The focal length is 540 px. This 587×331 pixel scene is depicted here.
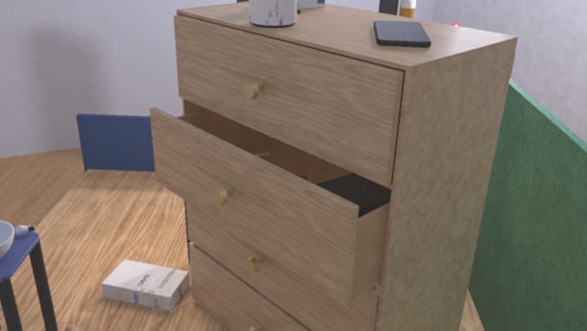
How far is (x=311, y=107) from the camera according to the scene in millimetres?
752

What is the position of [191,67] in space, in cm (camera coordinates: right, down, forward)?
(-18.0, -17.3, 94.6)

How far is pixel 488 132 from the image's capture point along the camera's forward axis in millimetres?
838

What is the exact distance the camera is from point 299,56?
0.742 m

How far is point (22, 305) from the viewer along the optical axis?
117.9 cm

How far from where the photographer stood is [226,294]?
108.4 cm

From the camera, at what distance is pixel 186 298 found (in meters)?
1.217

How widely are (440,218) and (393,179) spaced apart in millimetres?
169

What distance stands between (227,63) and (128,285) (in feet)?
1.970

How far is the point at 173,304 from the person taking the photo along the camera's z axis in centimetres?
118.2

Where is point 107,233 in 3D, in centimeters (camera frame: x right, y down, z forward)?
(-50.3, 18.3, 145.2)

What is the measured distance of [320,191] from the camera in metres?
0.695

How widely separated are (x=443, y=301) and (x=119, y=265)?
0.740 metres

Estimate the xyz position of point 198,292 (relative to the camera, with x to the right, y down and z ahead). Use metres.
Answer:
(-0.207, 0.277, 1.174)

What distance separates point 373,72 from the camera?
2.149ft

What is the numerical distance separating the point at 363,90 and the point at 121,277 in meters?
0.802
